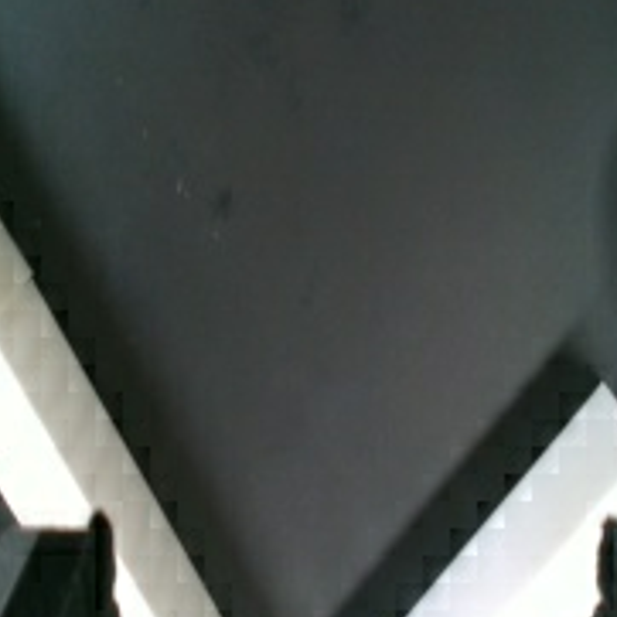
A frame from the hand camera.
Q1. Check: the surface at (461, 226) nearer than 100 millimeters to camera?
A1. no

Q2. What's the z-distance of the surface at (294, 400) from the camera, in millimeters? Answer in a sentence.
A2. Along the camera's viewing axis, the surface at (294, 400) is 204 millimeters out.

Q3. How far away from the viewer does the surface at (366, 523) sit, in millimeters? Answer in a sentence.
A3. The distance from the camera to the surface at (366, 523) is 214 millimeters.

Q4. The surface at (250, 1) — depth, in millimeters? Answer in a sentence.
A4. Seen from the camera, the surface at (250, 1) lies at a depth of 178 millimeters.

Q5. The surface at (328, 605) vs the surface at (301, 138), which is nearer the lens? Answer in a sentence.
A5. Of the two, the surface at (328, 605) and the surface at (301, 138), the one nearest the camera is the surface at (301, 138).

